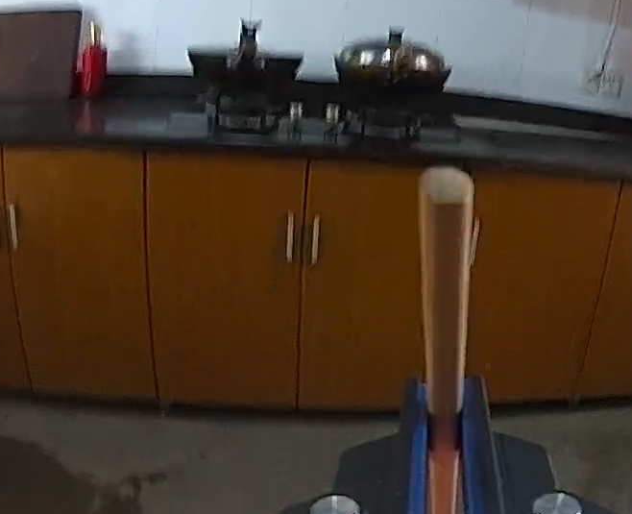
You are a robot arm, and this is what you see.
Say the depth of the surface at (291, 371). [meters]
about 1.479 m
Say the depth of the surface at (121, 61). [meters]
about 1.724 m
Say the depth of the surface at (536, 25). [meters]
about 1.714 m
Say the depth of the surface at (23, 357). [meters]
about 1.440 m
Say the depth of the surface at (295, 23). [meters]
about 1.704 m
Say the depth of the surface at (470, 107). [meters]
about 1.791 m
